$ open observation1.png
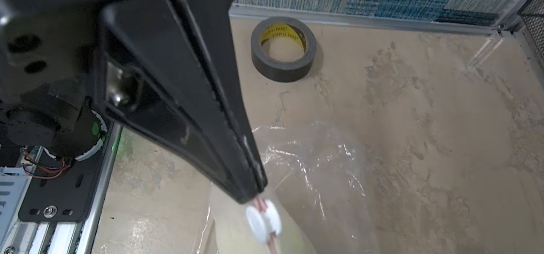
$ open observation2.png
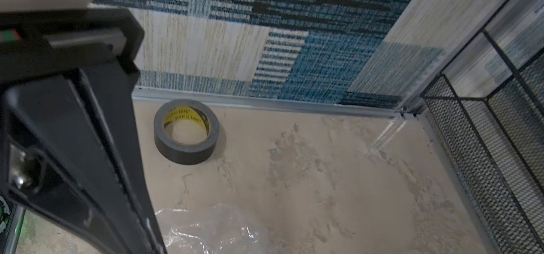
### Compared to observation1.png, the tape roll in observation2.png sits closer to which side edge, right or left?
Left

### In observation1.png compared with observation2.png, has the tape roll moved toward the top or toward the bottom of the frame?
Toward the top

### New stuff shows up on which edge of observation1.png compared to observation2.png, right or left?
Left

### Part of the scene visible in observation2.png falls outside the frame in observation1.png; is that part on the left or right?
Right

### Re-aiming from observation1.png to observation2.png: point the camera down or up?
Up

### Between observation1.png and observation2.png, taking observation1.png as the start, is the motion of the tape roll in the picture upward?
No

